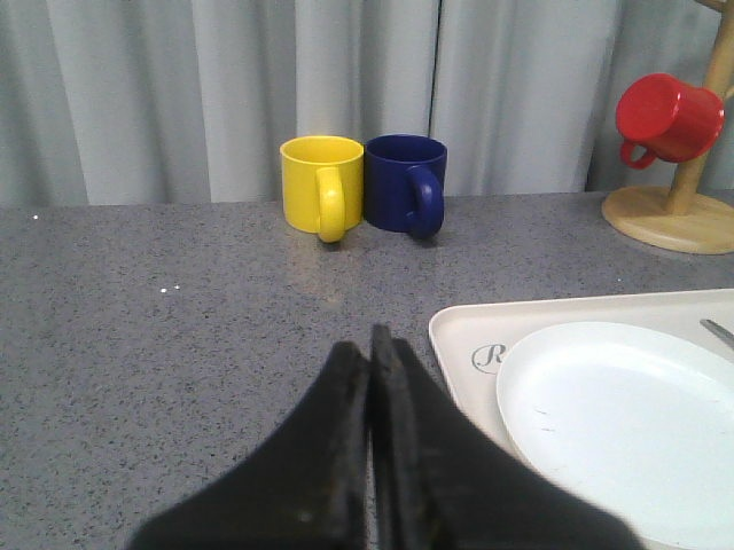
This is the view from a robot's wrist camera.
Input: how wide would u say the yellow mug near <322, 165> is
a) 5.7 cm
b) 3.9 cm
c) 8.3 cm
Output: c)
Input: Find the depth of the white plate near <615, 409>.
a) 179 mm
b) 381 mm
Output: b)
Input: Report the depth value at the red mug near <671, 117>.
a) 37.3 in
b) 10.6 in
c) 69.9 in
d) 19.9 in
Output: d)
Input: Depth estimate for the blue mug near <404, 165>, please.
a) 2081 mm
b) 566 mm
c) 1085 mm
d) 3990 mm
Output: b)
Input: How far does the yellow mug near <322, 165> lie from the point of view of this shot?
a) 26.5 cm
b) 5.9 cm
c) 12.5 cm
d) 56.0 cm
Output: d)
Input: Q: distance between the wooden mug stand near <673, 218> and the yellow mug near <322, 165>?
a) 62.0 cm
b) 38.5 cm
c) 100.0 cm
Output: b)
